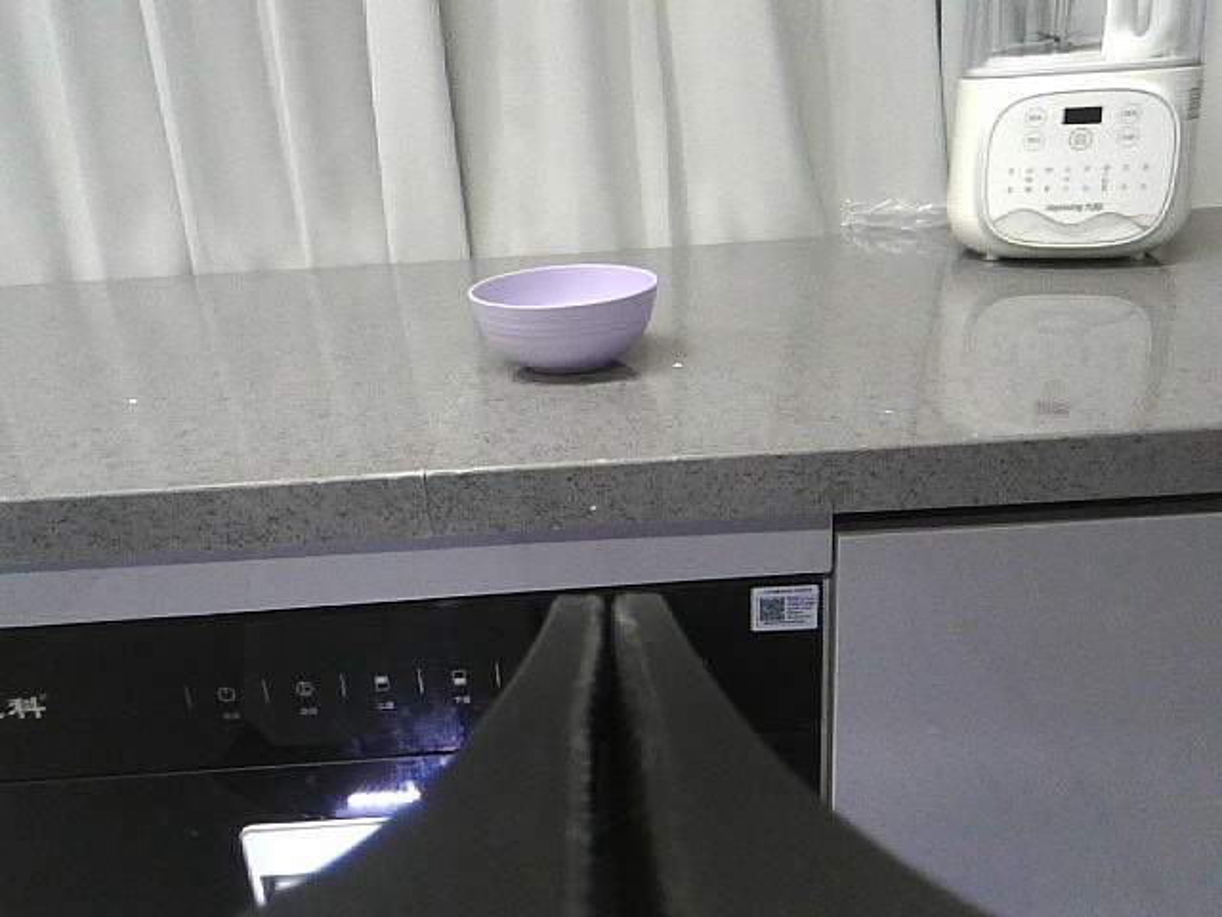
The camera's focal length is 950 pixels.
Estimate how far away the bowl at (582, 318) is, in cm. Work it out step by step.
Physical span ≈ 11.8 cm
Endpoints: (476, 318), (650, 318)
Span in pixels = 650 - 476 = 174 px
Distance from the camera = focal length · physical span / span in pixels = 950 · 11.8 / 174 = 64.4 cm
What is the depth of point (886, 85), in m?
1.080
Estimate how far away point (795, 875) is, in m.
0.063
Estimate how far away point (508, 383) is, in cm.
65.7
